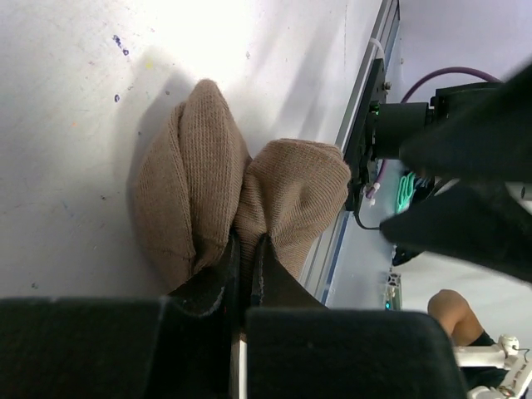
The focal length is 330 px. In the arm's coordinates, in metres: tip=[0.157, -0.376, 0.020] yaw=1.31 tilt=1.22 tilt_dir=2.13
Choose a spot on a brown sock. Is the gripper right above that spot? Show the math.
Brown sock: pixel (187, 189)
Where the gripper would land: (224, 236)
Gap right in the image: about -0.043 m
Gap up in the image: about 0.026 m
Image right, in the arm's axes = (cos(yaw), sin(yaw)) = (cos(1.31), sin(1.31)) = (0.258, 0.966)
Image up, in the arm's axes = (-sin(yaw), cos(yaw)) = (-0.966, 0.258)
Move = gap right * image right + gap up * image up = -0.043 * (0.258, 0.966) + 0.026 * (-0.966, 0.258) = (-0.036, -0.035) m
Goal = tip + move = (0.157, -0.376) + (-0.036, -0.035) = (0.121, -0.411) m
Length of the move = sqrt((-0.036)^2 + (-0.035)^2) = 0.050 m
Lined up (within 0.02 m)? 0.050 >= 0.02, so no
